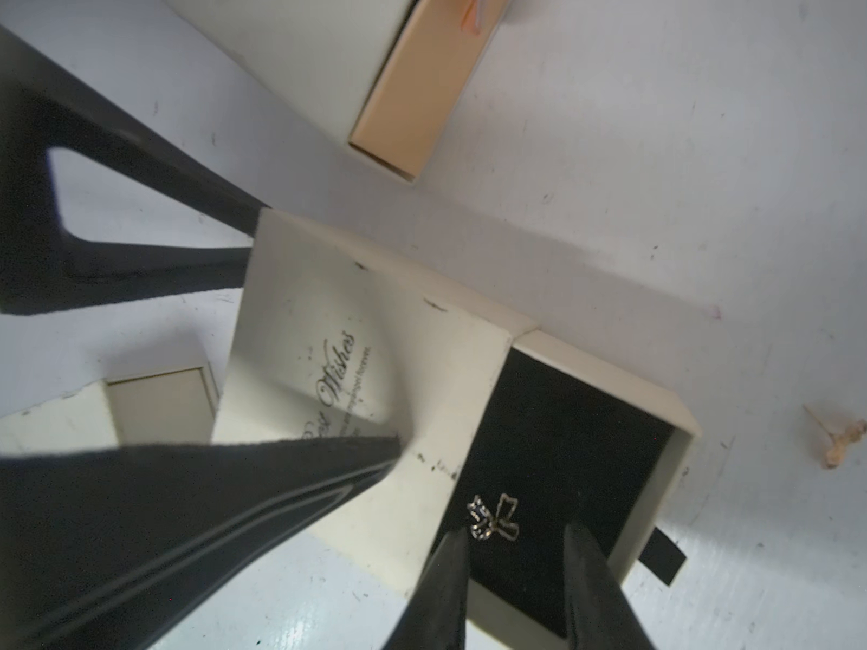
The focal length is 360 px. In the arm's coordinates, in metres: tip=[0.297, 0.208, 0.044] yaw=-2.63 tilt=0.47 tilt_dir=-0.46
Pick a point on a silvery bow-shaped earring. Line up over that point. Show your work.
Silvery bow-shaped earring: pixel (490, 522)
Spot straight below the gripper: (519, 488)
Error right in the picture ≈ -0.010 m
Error up in the picture ≈ -0.013 m
Picture right, in the arm's axes = (cos(yaw), sin(yaw)) = (cos(-2.63), sin(-2.63)) = (-0.872, -0.490)
Picture up, in the arm's axes = (-sin(yaw), cos(yaw)) = (0.490, -0.872)
Move = error right × picture right + error up × picture up = -0.010 × (-0.872, -0.490) + (-0.013) × (0.490, -0.872) = (0.002, 0.016) m
Target = tip + move = (0.297, 0.208) + (0.002, 0.016) = (0.299, 0.224) m
Distance to move = √(0.002² + 0.016²) = 0.016 m
Lined up already (within 0.02 m)? 0.016 < 0.02, so yes
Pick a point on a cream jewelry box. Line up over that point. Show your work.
Cream jewelry box: pixel (350, 337)
Spot straight below the gripper: (519, 488)
Error right in the picture ≈ -0.041 m
Error up in the picture ≈ 0.049 m
Picture right, in the arm's axes = (cos(yaw), sin(yaw)) = (cos(-2.63), sin(-2.63)) = (-0.872, -0.490)
Picture up, in the arm's axes = (-sin(yaw), cos(yaw)) = (0.490, -0.872)
Move = error right × picture right + error up × picture up = -0.041 × (-0.872, -0.490) + 0.049 × (0.490, -0.872) = (0.060, -0.023) m
Target = tip + move = (0.297, 0.208) + (0.060, -0.023) = (0.357, 0.185) m
Distance to move = √(0.060² + (-0.023)²) = 0.064 m
Lined up already (within 0.02 m)? 0.064 ≥ 0.02, so no
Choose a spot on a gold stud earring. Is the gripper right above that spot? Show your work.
Gold stud earring: pixel (841, 437)
Spot straight below the gripper: (519, 488)
Error right in the picture ≈ 0.088 m
Error up in the picture ≈ 0.025 m
Picture right, in the arm's axes = (cos(yaw), sin(yaw)) = (cos(-2.63), sin(-2.63)) = (-0.872, -0.490)
Picture up, in the arm's axes = (-sin(yaw), cos(yaw)) = (0.490, -0.872)
Move = error right × picture right + error up × picture up = 0.088 × (-0.872, -0.490) + 0.025 × (0.490, -0.872) = (-0.064, -0.065) m
Target = tip + move = (0.297, 0.208) + (-0.064, -0.065) = (0.233, 0.143) m
Distance to move = √((-0.064)² + (-0.065)²) = 0.091 m
Lined up (within 0.02 m)? 0.091 ≥ 0.02, so no
